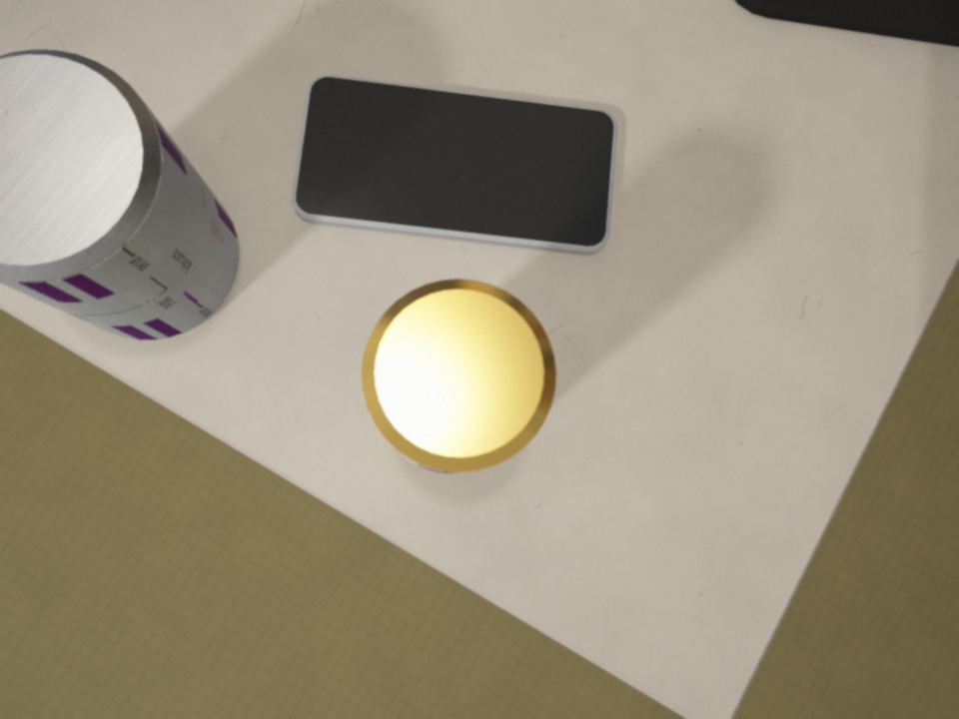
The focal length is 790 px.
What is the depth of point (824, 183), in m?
0.370
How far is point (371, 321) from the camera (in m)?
0.346
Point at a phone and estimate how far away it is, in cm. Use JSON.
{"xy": [456, 165], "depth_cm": 35.1}
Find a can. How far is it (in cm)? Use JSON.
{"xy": [459, 375], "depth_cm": 21.0}
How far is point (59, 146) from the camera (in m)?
0.236
